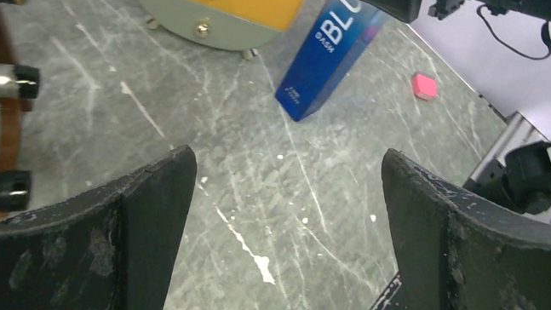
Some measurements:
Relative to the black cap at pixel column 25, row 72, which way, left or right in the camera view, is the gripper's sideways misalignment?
Right.
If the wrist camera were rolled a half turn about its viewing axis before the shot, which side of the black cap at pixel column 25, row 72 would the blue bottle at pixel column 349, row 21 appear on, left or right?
Left.
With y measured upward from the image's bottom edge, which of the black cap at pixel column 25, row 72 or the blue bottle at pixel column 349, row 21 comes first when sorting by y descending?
The blue bottle.
